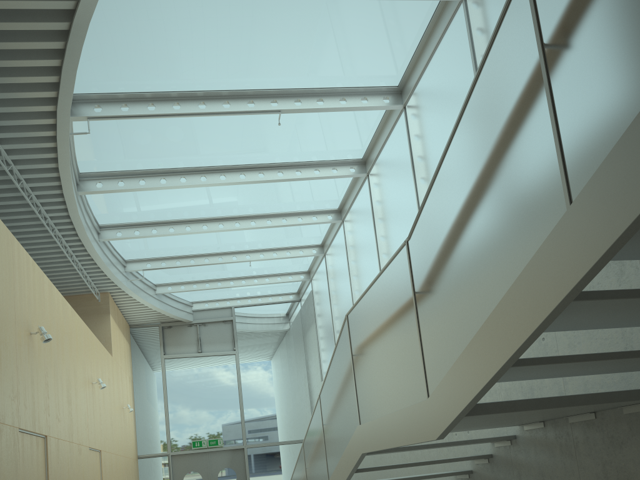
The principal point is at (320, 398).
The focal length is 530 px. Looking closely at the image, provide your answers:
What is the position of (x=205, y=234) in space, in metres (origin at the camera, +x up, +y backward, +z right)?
(3.23, -10.41, -2.25)

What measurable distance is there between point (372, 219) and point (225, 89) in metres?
3.11

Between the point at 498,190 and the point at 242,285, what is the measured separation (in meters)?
11.5

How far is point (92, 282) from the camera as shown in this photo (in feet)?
34.9

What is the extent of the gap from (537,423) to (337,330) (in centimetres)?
718

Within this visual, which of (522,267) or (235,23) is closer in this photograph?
(522,267)

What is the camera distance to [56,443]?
6.61 metres

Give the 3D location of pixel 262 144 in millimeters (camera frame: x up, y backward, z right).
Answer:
(3700, -7728, -841)

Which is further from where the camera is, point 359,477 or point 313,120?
point 359,477

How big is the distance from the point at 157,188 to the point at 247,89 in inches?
88.0

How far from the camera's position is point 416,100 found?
6675mm

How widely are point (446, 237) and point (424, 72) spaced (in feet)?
15.8

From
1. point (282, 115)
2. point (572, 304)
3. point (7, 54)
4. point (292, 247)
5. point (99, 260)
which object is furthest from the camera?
point (292, 247)

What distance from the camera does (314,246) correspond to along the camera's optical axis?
1197 centimetres

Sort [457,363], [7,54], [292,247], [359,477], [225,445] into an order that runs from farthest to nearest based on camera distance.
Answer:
[225,445]
[292,247]
[359,477]
[7,54]
[457,363]

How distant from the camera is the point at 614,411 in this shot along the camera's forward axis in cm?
379

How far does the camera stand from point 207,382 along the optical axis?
1447 cm

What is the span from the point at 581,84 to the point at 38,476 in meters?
6.08

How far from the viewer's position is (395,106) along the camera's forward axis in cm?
701

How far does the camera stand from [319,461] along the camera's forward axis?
21.5 feet

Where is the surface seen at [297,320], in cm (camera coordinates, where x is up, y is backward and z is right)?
(224, -1523, -64)

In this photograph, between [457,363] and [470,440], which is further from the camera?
[470,440]

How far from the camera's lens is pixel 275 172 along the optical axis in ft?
27.5
